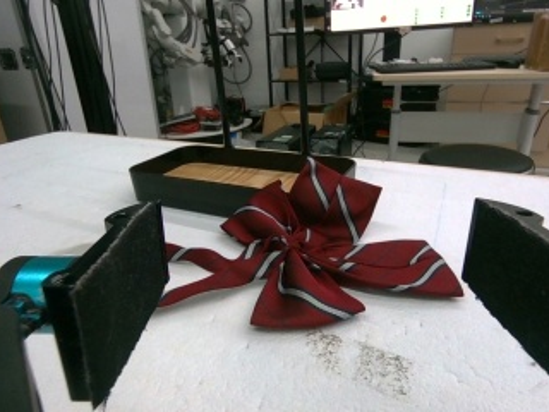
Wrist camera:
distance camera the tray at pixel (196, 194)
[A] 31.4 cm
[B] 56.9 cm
[A] 31.4 cm
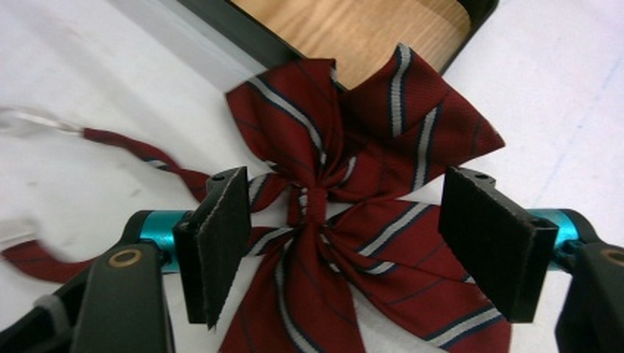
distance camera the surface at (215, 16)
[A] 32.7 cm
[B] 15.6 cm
[B] 15.6 cm
